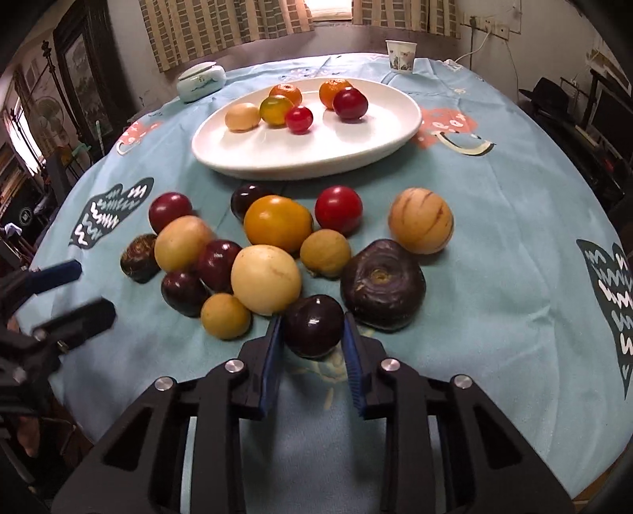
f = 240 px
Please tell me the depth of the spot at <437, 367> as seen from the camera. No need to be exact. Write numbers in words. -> one hundred two millimetres
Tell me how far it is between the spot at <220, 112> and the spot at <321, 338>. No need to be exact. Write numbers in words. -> three hundred thirteen millimetres
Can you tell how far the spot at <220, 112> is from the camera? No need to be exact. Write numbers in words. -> two hundred sixty-eight millimetres
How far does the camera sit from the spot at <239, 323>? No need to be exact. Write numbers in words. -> one hundred twenty-one millimetres
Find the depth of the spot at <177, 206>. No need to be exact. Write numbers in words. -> one hundred sixty-eight millimetres
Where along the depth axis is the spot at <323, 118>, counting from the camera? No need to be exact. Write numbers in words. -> two hundred sixty millimetres
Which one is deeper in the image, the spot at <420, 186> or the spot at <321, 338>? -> the spot at <420, 186>
